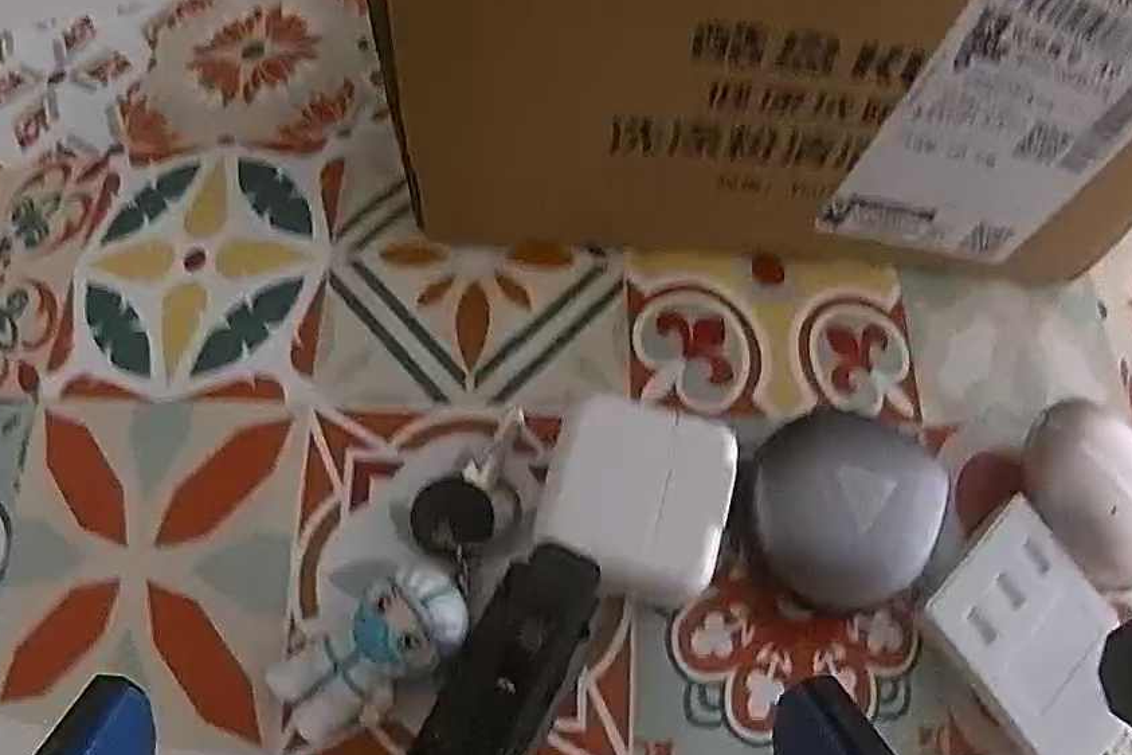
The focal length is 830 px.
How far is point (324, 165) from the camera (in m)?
0.263
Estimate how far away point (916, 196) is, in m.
0.197
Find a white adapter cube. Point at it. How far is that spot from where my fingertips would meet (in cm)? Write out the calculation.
Where the fingertips would meet: pixel (462, 673), depth ~ 13.1 cm
White adapter cube: pixel (641, 481), depth ~ 19.1 cm
Ahead = object depth - fingertip depth = 19.1 - 13.1 = 6.0 cm
Right of the fingertips ~ 4.2 cm
Down from the fingertips ~ -2.9 cm
Total distance = sqrt(ahead**2 + right**2 + down**2) = sqrt(6.0**2 + 4.2**2 + (-2.9)**2) = 7.9 cm
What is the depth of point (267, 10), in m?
0.295
